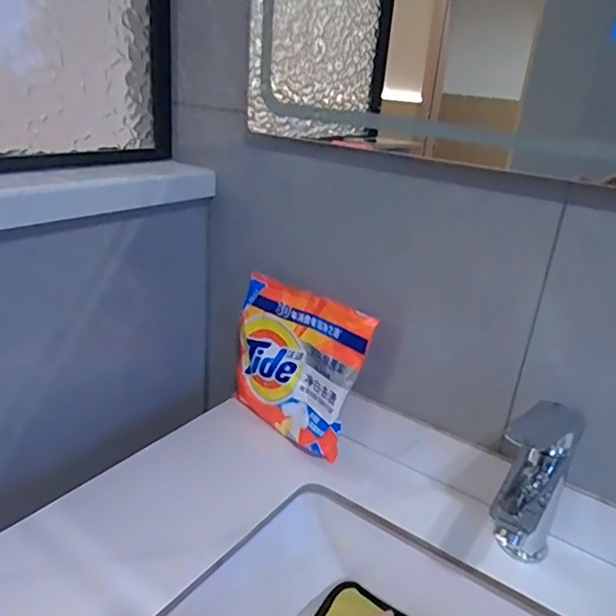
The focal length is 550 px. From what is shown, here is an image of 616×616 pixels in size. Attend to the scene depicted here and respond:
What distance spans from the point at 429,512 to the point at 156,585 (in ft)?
0.94

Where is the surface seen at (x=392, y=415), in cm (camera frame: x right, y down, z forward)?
(10.1, 12.9, 65.2)

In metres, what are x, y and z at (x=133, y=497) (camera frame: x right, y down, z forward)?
(-0.181, 0.197, 0.567)

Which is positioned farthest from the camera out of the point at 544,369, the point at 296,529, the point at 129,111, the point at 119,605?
the point at 129,111

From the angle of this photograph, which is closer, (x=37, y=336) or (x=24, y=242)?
(x=24, y=242)

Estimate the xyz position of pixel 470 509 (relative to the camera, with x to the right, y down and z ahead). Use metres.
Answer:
(0.177, 0.219, 0.594)

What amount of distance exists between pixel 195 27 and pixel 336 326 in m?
0.43

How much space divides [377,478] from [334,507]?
2.31 inches

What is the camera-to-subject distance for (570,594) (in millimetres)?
508

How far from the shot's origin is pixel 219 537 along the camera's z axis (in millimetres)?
526

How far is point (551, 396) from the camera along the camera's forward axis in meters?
0.54

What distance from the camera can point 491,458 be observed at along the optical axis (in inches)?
23.23

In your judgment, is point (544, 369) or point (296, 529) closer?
point (544, 369)

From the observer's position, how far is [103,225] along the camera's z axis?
613 millimetres

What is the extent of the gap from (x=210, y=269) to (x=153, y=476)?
0.29 metres

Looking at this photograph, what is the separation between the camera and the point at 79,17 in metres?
0.62

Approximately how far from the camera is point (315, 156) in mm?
622

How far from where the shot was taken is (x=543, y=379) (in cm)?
54.3

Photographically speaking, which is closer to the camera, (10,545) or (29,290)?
(10,545)

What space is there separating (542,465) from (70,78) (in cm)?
65.6

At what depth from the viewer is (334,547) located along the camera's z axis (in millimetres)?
613

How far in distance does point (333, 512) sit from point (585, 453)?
0.27 m

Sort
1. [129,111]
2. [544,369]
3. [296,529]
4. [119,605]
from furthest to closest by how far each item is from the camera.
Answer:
1. [129,111]
2. [296,529]
3. [544,369]
4. [119,605]
